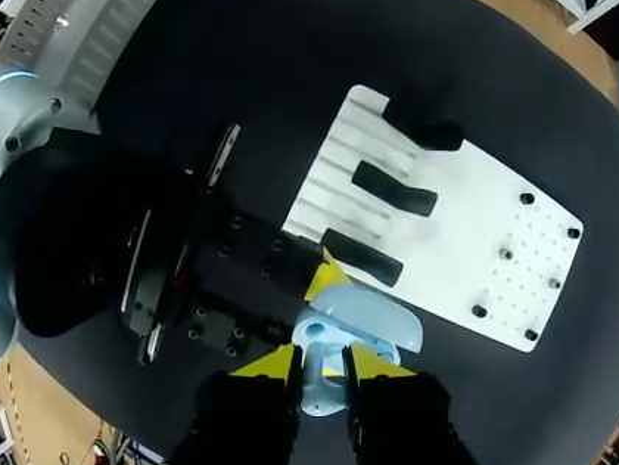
I'd like the distance from the camera to the case near (364,324).
a. 281 mm
b. 176 mm
c. 448 mm
d. 110 mm
d. 110 mm
Say how far the case near (364,324) is from point (591,180).
a. 181 mm
b. 48 mm
c. 354 mm
d. 93 mm
c. 354 mm
For this image, determine the depth of point (463,365).
a. 137 mm
b. 271 mm
c. 537 mm
b. 271 mm
For this image, determine the depth of point (557,452).
a. 269 mm
b. 382 mm
a. 269 mm
In the actual world, point (556,411) is how far from point (131,58)?
a. 686 mm
b. 383 mm
c. 214 mm
d. 1229 mm
a. 686 mm
